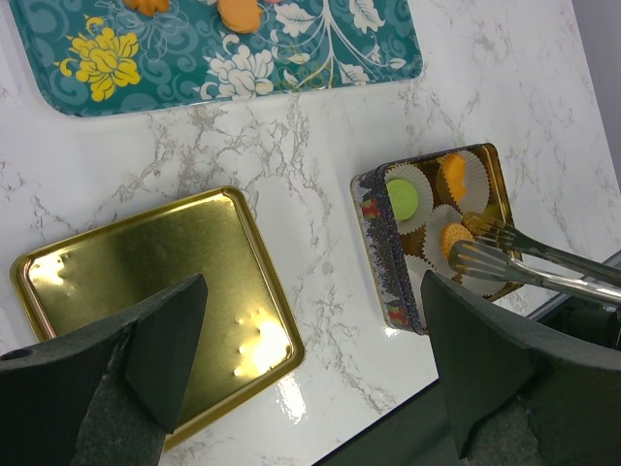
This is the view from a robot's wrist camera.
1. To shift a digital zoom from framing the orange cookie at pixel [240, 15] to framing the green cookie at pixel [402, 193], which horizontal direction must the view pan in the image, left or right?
Right
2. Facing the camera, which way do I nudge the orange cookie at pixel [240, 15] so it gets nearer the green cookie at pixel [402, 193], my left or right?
Left
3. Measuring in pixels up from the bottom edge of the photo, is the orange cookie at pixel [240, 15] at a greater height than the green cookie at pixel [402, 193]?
Yes
